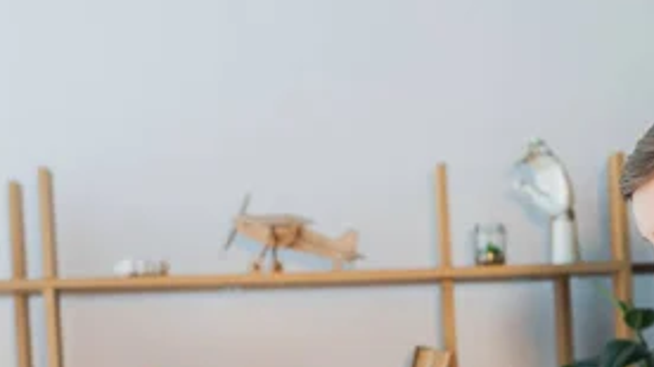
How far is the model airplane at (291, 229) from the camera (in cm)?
412.9
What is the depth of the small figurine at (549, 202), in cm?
422.7
